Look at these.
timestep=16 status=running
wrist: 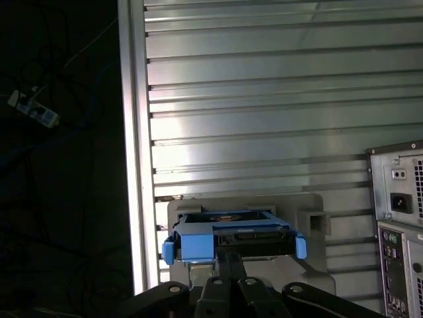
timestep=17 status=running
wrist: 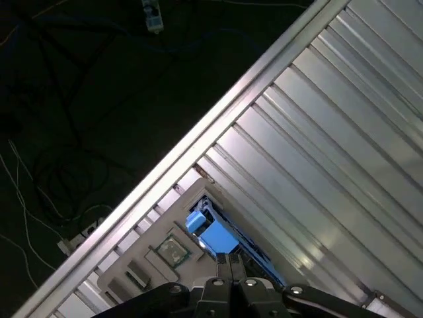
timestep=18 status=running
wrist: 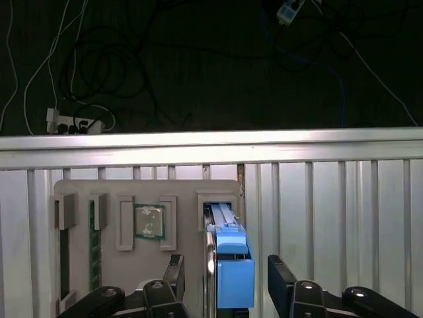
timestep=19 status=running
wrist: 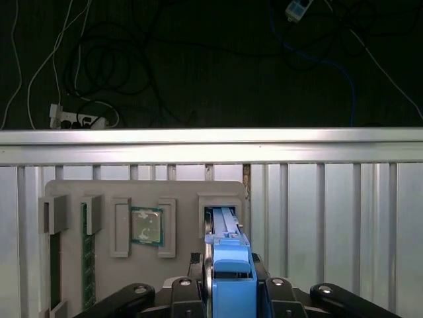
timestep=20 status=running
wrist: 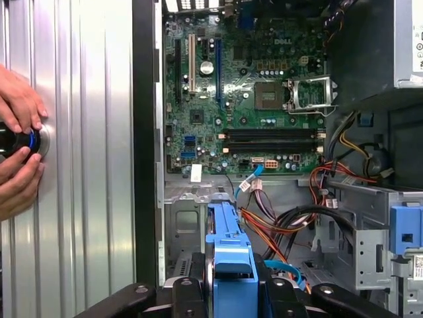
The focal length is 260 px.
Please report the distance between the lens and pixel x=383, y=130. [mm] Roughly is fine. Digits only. 416
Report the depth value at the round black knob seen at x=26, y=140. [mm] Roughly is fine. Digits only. 383
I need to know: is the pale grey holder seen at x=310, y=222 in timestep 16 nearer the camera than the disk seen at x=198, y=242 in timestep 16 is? No
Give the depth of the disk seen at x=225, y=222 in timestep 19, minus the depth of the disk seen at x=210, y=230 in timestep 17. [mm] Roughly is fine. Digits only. -27
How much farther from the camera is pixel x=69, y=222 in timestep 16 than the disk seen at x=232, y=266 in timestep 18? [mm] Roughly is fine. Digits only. 1034
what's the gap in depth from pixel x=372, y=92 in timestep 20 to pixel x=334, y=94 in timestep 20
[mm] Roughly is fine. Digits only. 79
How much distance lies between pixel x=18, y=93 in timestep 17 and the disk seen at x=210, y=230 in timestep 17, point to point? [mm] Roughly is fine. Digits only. 1373
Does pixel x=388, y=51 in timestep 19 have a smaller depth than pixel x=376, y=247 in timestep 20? No
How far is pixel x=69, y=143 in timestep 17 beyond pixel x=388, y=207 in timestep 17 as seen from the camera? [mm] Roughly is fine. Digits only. 823
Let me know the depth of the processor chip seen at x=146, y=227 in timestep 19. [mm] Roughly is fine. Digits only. 262
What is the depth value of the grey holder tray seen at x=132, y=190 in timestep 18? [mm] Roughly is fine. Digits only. 291
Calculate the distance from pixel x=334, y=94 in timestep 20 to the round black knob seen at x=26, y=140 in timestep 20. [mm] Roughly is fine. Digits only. 458
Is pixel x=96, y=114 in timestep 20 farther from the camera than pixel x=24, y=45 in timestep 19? No
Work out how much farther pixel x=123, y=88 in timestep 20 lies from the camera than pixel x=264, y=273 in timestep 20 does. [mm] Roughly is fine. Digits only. 291
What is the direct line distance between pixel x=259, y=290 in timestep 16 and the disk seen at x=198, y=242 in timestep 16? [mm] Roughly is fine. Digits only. 110
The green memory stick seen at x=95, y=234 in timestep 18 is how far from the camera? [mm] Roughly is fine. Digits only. 275
